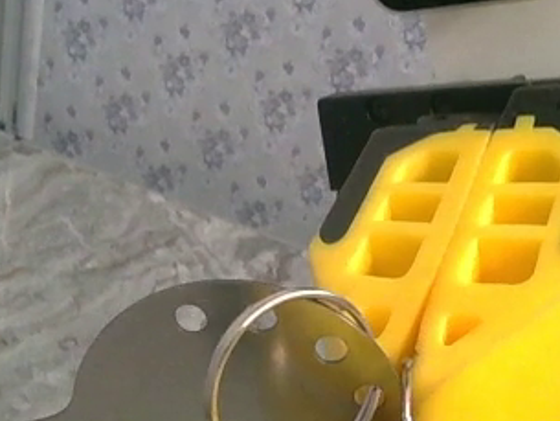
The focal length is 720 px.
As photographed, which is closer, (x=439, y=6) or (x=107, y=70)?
(x=439, y=6)

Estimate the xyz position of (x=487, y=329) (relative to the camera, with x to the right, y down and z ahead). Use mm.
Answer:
(29, 17, 97)

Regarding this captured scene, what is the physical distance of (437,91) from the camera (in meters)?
0.158

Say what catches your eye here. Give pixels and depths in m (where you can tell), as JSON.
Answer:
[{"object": "ring", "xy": [289, 374]}, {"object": "flat grey plate", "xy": [127, 416], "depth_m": 0.107}]

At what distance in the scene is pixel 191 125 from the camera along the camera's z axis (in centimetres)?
80.3

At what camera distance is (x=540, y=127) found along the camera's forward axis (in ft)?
0.425

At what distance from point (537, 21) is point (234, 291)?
0.089m

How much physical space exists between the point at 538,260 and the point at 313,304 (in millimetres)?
34

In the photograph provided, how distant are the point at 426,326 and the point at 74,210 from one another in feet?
2.031

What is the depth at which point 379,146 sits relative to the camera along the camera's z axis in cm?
14.4

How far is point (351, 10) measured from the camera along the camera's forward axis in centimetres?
69.4

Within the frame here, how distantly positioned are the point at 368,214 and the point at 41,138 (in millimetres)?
809

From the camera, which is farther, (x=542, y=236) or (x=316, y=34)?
(x=316, y=34)

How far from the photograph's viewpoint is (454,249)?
0.368 ft

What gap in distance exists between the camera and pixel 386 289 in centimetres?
11.0

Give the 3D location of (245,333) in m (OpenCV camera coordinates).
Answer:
(-0.005, 0.017, 0.104)

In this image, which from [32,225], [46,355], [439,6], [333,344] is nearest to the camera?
[333,344]

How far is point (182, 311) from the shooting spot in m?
0.108
